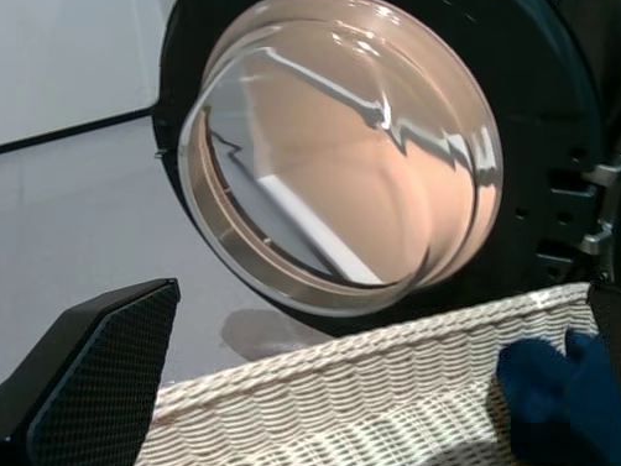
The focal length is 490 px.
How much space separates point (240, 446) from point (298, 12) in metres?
0.286

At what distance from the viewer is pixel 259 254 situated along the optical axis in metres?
0.440

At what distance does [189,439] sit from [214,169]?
0.771 ft

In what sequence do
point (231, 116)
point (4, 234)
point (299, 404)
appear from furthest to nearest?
point (4, 234)
point (231, 116)
point (299, 404)

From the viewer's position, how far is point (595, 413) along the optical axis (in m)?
0.289

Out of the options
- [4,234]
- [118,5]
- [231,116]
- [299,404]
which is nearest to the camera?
[299,404]

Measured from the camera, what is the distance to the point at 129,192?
1.240 meters

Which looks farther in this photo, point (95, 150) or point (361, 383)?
point (95, 150)

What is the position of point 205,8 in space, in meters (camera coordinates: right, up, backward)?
(-0.080, 0.174, -0.382)

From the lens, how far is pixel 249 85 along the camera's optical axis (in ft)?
1.201

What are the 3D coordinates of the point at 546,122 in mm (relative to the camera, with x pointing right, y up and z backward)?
(160, 75, -325)

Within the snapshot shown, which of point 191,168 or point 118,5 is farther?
point 118,5

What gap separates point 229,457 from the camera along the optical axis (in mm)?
277

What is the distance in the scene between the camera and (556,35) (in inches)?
11.90

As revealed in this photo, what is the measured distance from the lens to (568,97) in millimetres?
311

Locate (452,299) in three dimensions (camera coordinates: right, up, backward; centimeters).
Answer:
(13.2, -6.3, -44.6)

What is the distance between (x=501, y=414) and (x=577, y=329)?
9.0 cm

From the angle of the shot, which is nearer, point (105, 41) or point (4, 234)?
point (4, 234)

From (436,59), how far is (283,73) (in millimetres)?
106

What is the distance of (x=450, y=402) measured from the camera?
12.67 inches

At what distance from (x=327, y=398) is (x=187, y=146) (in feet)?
0.771

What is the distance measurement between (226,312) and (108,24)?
3.891 feet

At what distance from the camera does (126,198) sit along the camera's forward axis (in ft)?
3.996
